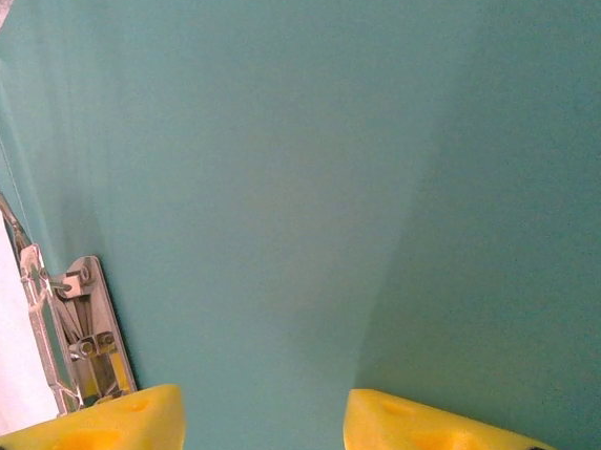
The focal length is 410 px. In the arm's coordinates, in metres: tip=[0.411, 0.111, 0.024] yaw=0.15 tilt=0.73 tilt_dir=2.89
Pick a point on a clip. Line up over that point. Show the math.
Clip: pixel (81, 340)
Going straight down, the gripper lands at: (294, 389)
Gap right in the picture ≈ -0.080 m
Gap up in the picture ≈ -0.004 m
Picture right, in the arm's axes = (cos(yaw), sin(yaw)) = (cos(0.15), sin(0.15)) = (0.989, 0.149)
Picture up, in the arm's axes = (-sin(yaw), cos(yaw)) = (-0.149, 0.989)
Move = gap right × picture right + gap up × picture up = -0.080 × (0.989, 0.149) + (-0.004) × (-0.149, 0.989) = (-0.079, -0.016) m
Target = tip + move = (0.411, 0.111) + (-0.079, -0.016) = (0.332, 0.095) m
Length of the move = √((-0.079)² + (-0.016)²) = 0.081 m
Lined up to begin with (within 0.02 m)? 0.081 ≥ 0.02, so no
